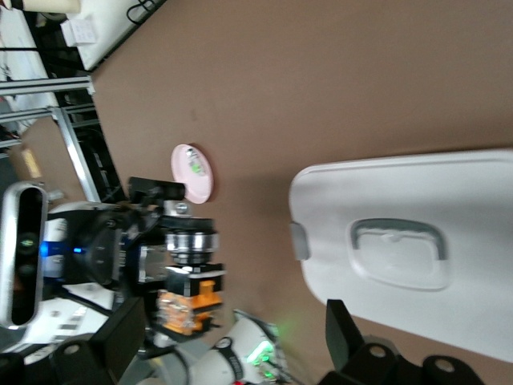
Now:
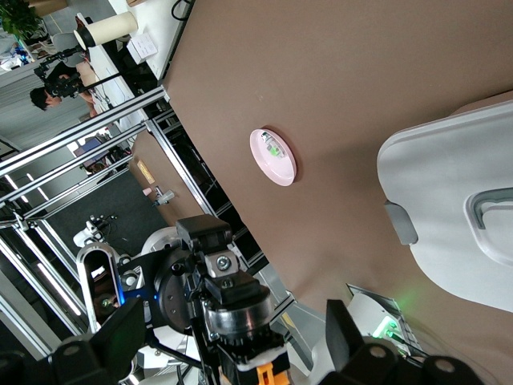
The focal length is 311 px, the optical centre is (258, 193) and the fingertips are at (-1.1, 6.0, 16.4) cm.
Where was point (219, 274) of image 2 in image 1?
[177, 214]
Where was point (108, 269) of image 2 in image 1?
[38, 210]
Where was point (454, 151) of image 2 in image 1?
[347, 186]
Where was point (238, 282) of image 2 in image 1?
[196, 218]
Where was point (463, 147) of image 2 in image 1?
[354, 184]
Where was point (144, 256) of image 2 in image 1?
[70, 211]
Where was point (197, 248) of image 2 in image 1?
[157, 195]
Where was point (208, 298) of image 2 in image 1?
[168, 228]
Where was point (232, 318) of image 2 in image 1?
[192, 241]
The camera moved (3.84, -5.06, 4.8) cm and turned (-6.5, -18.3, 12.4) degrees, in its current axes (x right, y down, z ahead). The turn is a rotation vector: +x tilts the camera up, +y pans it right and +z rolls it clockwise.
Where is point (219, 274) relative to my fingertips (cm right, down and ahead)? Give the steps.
Same point in image 1: (177, 214)
Lens distortion: small
With the camera's turn undone = (177, 214) rotated by (6.5, 18.3, -12.4) degrees = (280, 184)
Disparity in y = 184 - 274 = -90 px
Pixels from centre = 184 - 193 = -9 px
Depth = (focal length * move down - pixels from centre * move ahead) / disparity = (311 * (-5.06) - (-9) * 4.8) / (-90) = (-1573.66 - (-43.2)) / (-90) = -1530.46 / (-90) = 17.0 cm
Right of the camera = (x - centre x) * depth / focal length = (219 - 258) * 17.0 / 311 = -2.1 cm
Down from the camera = (y - centre y) * depth / focal length = (274 - 193) * 17.0 / 311 = 4.4 cm
From the fingertips = (right, down, depth) - fingertips = (-2.1, 4.4, 17.0) - (-1.1, 6.0, 16.4) = (-1.0, -1.6, 0.6) cm
Is that point where the fingertips would close? maybe
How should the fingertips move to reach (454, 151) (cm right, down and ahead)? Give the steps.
Same point in image 1: (347, 186)
Lens distortion: small
With the camera's turn undone = (347, 186) rotated by (6.5, 18.3, -12.4) degrees = (463, 112)
Disparity in y = 112 - 151 = -39 px
Pixels from centre = 112 - 193 = -81 px
Depth = (focal length * move down - pixels from centre * move ahead) / disparity = (311 * (-5.06) - (-81) * 4.8) / (-39) = (-1573.66 - (-388.8)) / (-39) = -1184.86 / (-39) = 30.4 cm
Right of the camera: about 19.4 cm
Down from the camera: about -4.2 cm
From the fingertips = (right, down, depth) - fingertips = (19.4, -4.2, 30.4) - (-1.1, 6.0, 16.4) = (20.5, -10.2, 14.0) cm
Is that point where the fingertips would close? no
